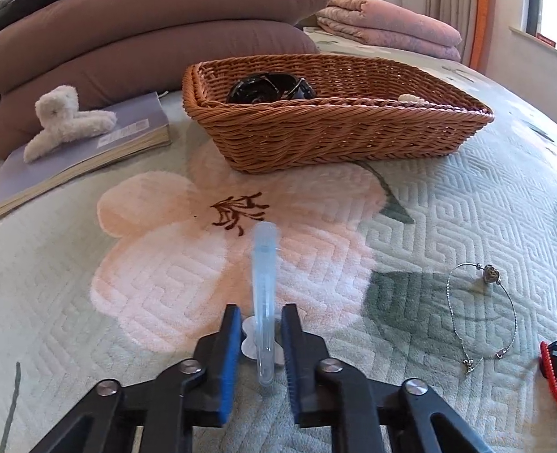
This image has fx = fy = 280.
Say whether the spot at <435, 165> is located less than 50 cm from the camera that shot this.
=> Yes
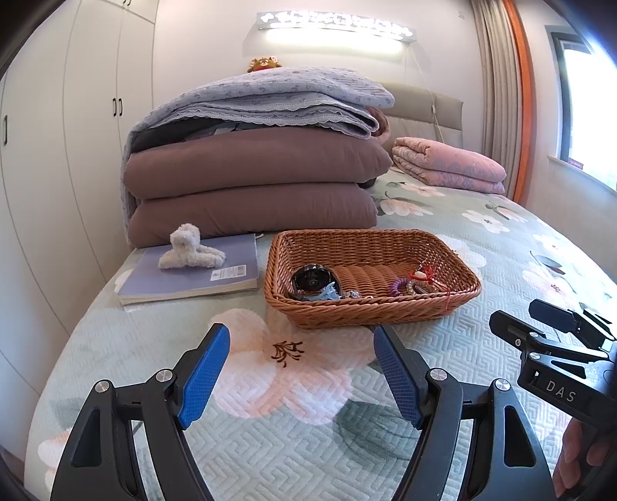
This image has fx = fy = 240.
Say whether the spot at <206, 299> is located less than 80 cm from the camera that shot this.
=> Yes
